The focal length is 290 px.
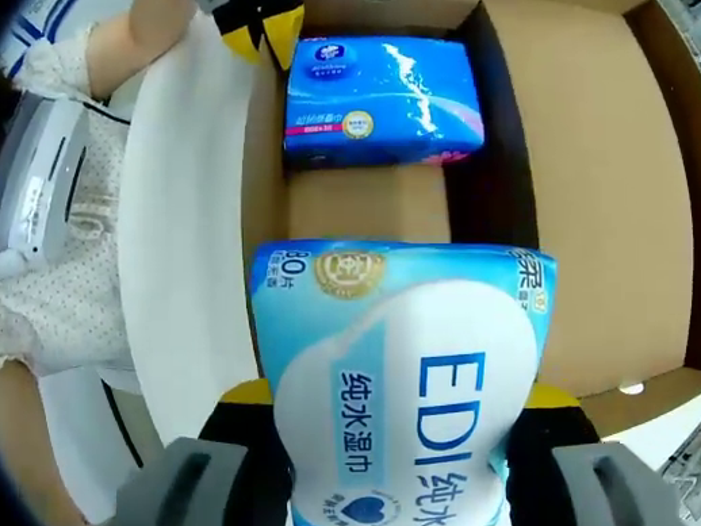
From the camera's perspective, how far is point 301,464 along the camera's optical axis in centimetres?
6.6

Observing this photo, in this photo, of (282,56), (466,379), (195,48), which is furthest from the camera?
(195,48)

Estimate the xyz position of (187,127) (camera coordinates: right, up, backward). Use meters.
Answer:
(-0.167, 0.130, -0.226)

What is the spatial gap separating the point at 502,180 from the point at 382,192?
9.4cm

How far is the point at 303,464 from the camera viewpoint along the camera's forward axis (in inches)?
2.58

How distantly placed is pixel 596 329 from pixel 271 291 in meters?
0.169

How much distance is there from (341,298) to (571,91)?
0.593 ft

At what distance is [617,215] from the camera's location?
0.108 meters

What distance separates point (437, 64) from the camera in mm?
158

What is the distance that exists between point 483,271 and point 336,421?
0.056 metres

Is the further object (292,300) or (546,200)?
(546,200)

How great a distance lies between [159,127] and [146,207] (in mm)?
86

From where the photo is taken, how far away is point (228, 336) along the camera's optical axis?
0.229m

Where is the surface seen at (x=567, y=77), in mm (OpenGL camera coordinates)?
(131, 117, -109)

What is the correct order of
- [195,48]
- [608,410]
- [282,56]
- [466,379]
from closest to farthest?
1. [466,379]
2. [608,410]
3. [282,56]
4. [195,48]

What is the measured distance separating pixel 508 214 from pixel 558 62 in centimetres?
11.3

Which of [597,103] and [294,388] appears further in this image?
[597,103]

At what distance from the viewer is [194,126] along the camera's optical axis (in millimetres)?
226

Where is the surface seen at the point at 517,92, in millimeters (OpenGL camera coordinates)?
(96, 102, -125)

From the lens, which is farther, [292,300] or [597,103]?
[597,103]

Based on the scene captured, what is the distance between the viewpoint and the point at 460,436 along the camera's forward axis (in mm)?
64

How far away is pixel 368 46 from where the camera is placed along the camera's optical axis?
0.158m

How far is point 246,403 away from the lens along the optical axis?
0.080 m
